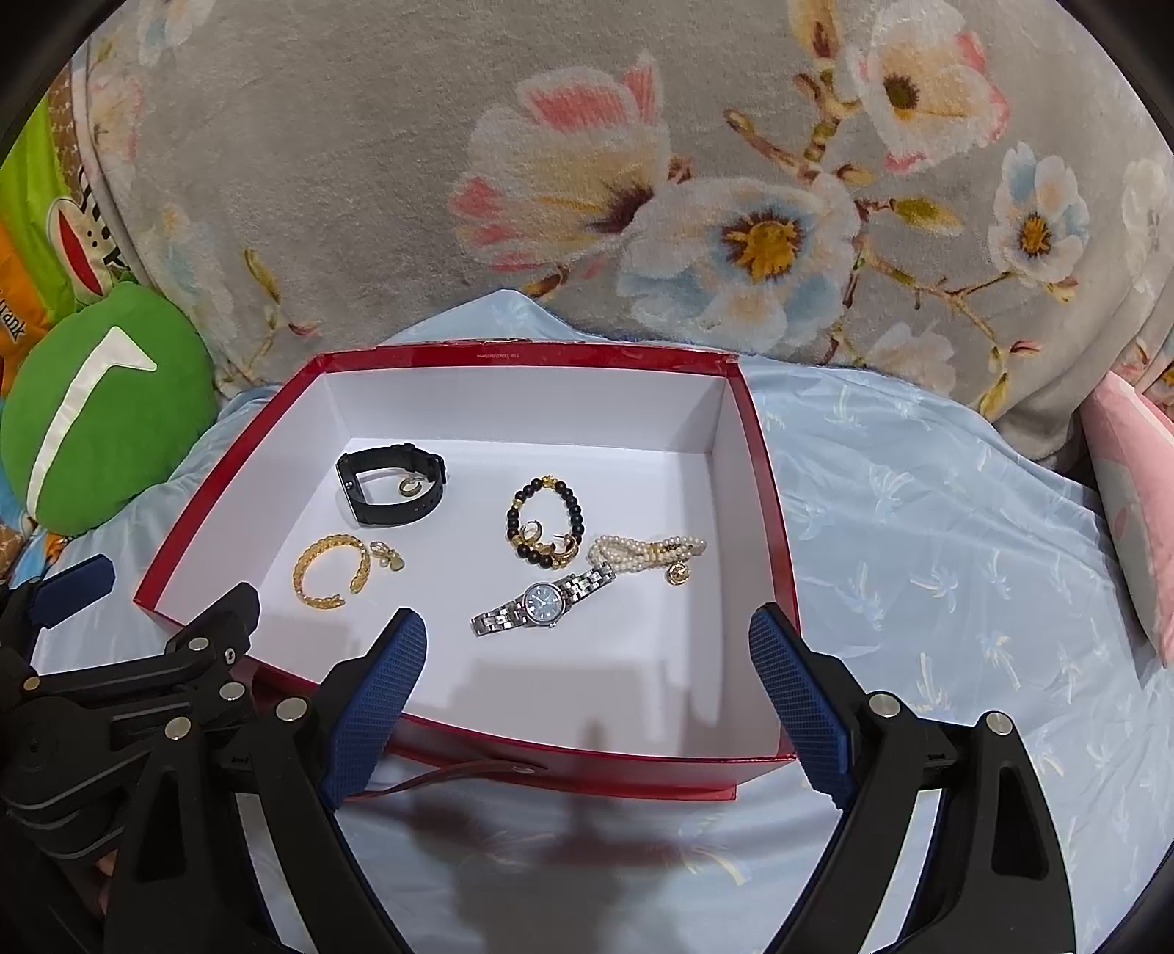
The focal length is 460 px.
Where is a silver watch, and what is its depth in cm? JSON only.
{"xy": [544, 604], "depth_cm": 25.3}
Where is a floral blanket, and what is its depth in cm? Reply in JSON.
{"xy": [617, 164], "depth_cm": 27.5}
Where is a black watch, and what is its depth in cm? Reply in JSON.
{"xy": [409, 459], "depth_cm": 32.6}
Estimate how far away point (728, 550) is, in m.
0.26
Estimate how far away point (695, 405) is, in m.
0.32
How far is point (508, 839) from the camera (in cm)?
16.1
